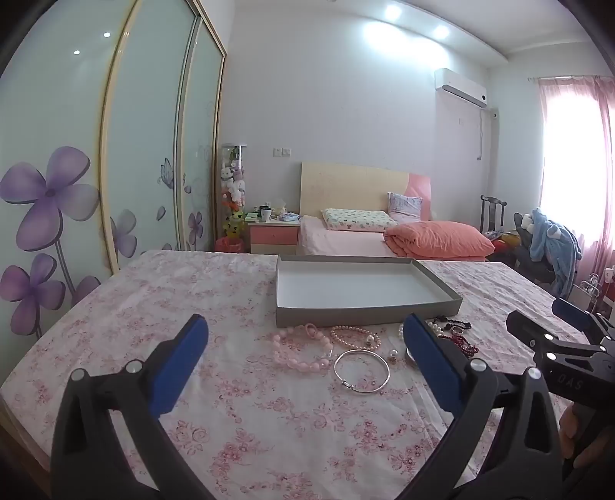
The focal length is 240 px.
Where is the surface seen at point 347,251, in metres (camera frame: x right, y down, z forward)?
(0.268, 0.005, 1.543)

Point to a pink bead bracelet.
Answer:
(298, 352)

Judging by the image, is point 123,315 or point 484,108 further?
point 484,108

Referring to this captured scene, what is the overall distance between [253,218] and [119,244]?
4.534 ft

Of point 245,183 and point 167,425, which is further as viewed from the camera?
point 245,183

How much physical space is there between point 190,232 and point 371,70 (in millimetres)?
2485

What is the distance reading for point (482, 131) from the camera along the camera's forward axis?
2.26 metres

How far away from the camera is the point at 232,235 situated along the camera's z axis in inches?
87.22

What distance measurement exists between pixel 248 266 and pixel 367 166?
2153 millimetres

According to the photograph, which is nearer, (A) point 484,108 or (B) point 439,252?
(B) point 439,252

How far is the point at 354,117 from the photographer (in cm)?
215.9

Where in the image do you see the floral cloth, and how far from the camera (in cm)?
(246,415), 18.3 cm

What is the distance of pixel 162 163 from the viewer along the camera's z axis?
117.6 cm

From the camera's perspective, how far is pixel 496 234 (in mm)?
1973

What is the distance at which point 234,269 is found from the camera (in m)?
0.50

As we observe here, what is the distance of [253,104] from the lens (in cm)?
202.1

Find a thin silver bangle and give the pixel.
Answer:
[361,371]

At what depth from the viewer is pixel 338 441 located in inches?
6.37

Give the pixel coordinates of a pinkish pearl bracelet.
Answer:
[356,335]

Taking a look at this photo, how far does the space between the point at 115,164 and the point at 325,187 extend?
1.90m

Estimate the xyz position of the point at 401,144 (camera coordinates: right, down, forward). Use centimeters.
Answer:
(104.7, -118.0, 228.0)

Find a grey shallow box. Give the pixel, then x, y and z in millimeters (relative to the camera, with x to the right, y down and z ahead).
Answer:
(358,310), at (73, 84, 324)
